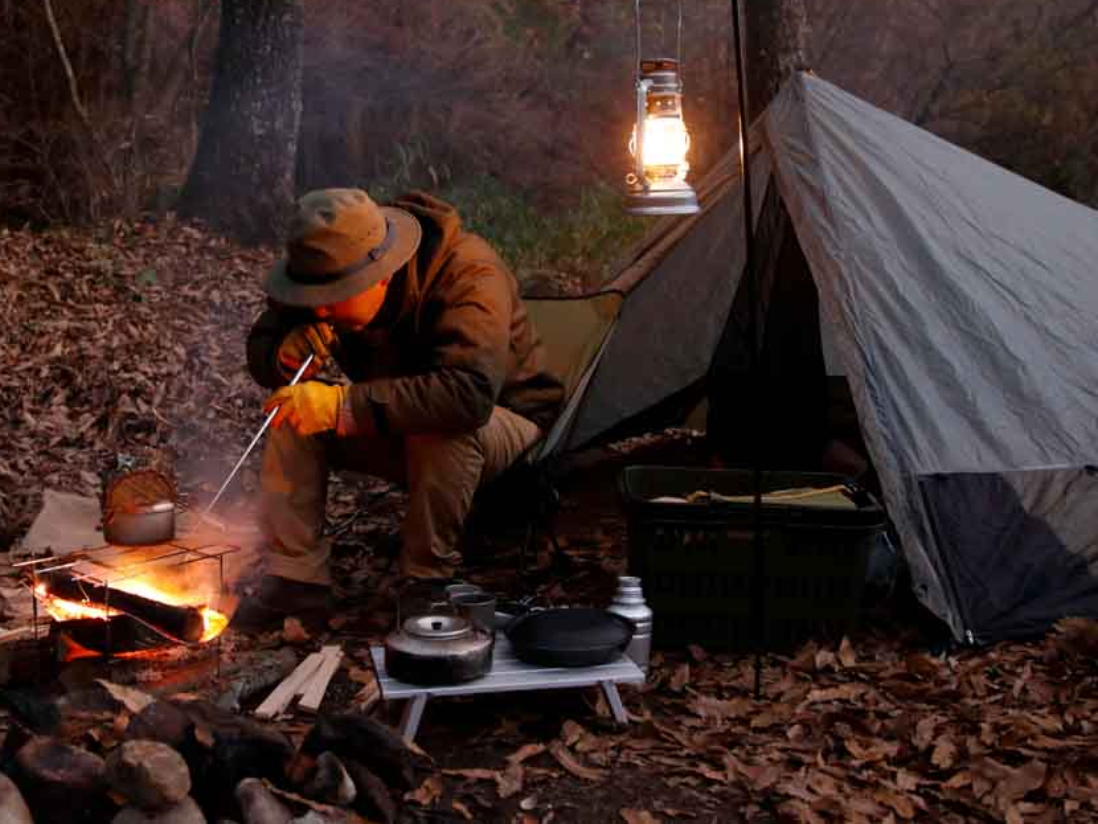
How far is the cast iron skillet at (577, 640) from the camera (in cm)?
306.2
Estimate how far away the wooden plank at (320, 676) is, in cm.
325.8
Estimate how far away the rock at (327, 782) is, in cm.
255.9
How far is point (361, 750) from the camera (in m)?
2.725
